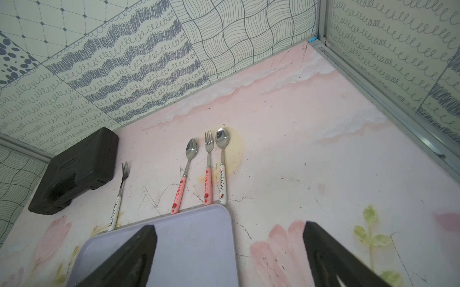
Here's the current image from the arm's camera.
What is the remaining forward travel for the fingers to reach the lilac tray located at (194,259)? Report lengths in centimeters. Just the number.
10.5
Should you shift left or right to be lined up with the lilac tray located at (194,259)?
left
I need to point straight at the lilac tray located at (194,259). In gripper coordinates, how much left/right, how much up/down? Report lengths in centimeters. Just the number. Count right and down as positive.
[-6.2, 21.8]
